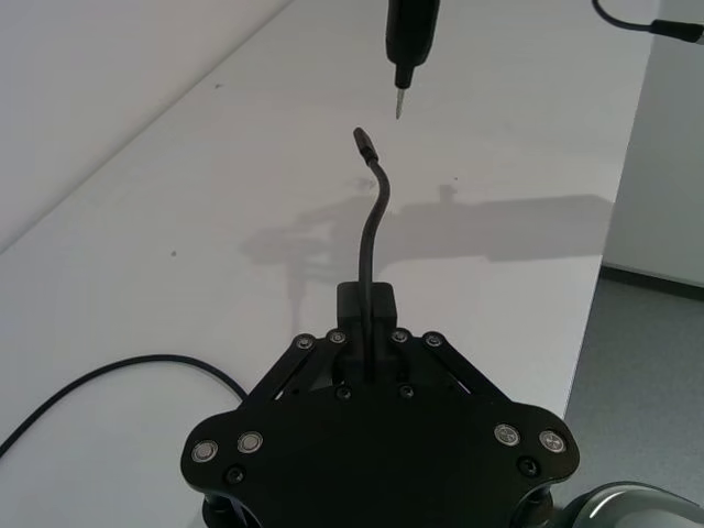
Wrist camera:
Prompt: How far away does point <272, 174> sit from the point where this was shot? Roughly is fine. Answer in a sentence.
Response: From where the picture was taken, point <272, 174> is about 46 cm away.

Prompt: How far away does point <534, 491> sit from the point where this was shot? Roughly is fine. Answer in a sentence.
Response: From where the picture was taken, point <534, 491> is about 9 cm away.

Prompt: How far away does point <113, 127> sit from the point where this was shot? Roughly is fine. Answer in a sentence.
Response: From where the picture was taken, point <113, 127> is about 48 cm away.

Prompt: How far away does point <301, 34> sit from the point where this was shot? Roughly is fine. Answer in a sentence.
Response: From where the picture was taken, point <301, 34> is about 72 cm away.

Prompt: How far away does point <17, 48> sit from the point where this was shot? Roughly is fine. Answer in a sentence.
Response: From where the picture was taken, point <17, 48> is about 36 cm away.

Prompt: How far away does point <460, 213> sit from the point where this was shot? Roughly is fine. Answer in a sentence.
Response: From where the picture was taken, point <460, 213> is about 39 cm away.

